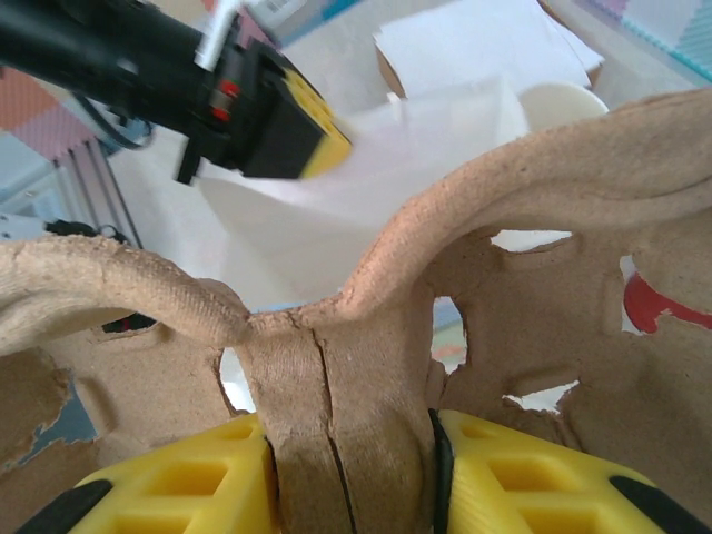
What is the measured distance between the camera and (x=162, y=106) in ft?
0.759

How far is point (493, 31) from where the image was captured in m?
0.547

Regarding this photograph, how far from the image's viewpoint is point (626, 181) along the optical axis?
2.80 inches

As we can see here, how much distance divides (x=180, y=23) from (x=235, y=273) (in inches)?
14.40

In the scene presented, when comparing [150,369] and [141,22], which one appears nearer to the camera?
[150,369]

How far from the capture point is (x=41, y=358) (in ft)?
0.336

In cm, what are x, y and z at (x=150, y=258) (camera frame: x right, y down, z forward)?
(-3.1, -0.2, 6.7)

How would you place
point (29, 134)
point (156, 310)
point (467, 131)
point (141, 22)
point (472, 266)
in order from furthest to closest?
point (29, 134) > point (467, 131) > point (141, 22) > point (472, 266) > point (156, 310)

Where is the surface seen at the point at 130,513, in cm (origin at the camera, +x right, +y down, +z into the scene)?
(-2.9, 3.2, 5.7)

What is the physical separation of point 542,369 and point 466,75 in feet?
1.666

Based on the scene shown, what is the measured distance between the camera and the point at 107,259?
2.58 inches

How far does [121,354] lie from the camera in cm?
9.8

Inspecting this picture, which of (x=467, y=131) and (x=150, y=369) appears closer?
(x=150, y=369)

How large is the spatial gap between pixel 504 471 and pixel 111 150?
0.801m

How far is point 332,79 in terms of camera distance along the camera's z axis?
25.88 inches

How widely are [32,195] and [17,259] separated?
0.781 m

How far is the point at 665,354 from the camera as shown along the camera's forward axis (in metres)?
0.100
